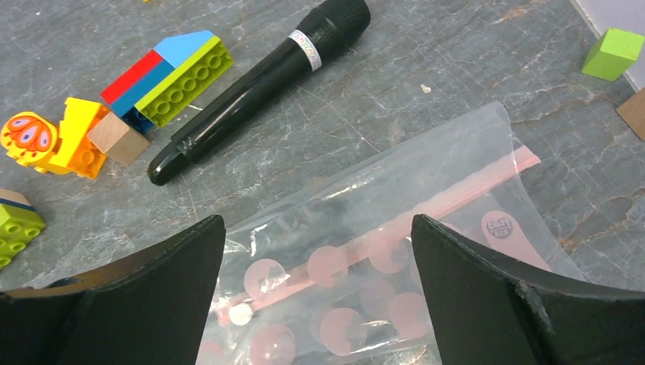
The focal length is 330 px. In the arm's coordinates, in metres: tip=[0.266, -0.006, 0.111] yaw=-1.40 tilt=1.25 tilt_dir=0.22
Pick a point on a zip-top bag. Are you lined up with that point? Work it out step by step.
Zip-top bag: pixel (357, 190)
Spot straight below the gripper: (340, 255)
Gap right in the image ≈ 0.016 m
Gap up in the image ≈ 0.050 m
Image right, in the arm's axes = (cos(yaw), sin(yaw)) = (cos(-1.40), sin(-1.40)) = (0.170, -0.985)
Image up, in the arm's axes = (-sin(yaw), cos(yaw)) = (0.985, 0.170)
Move = gap right × image right + gap up × image up = 0.016 × (0.170, -0.985) + 0.050 × (0.985, 0.170) = (0.052, -0.007) m
Goal = tip + move = (0.266, -0.006) + (0.052, -0.007) = (0.318, -0.013) m
Length of the move = √(0.052² + (-0.007)²) = 0.052 m
Lined up (within 0.02 m)? 0.052 ≥ 0.02, so no
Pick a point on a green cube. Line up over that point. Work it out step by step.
Green cube: pixel (612, 53)
Spot straight below the gripper: (340, 255)
Gap right in the image ≈ 0.209 m
Gap up in the image ≈ 0.140 m
Image right, in the arm's axes = (cos(yaw), sin(yaw)) = (cos(-1.40), sin(-1.40)) = (0.170, -0.985)
Image up, in the arm's axes = (-sin(yaw), cos(yaw)) = (0.985, 0.170)
Move = gap right × image right + gap up × image up = 0.209 × (0.170, -0.985) + 0.140 × (0.985, 0.170) = (0.173, -0.182) m
Goal = tip + move = (0.266, -0.006) + (0.173, -0.182) = (0.439, -0.188) m
Length of the move = √(0.173² + (-0.182)²) = 0.251 m
Lined up already (within 0.02 m)? 0.251 ≥ 0.02, so no
